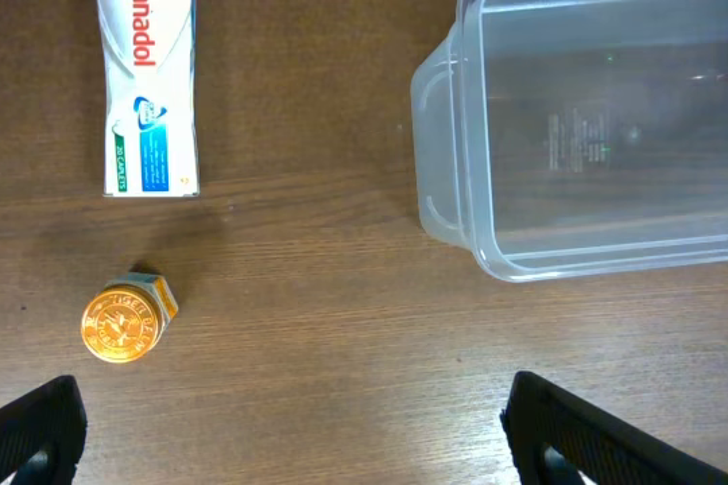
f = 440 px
Looking at a transparency of this image from its reverse side, is the container at (572, 89) to the left or right?
=> Left.
The container at (572, 89) would end up on which side, left or right, if the picture were turned through 180°?
=> Left.
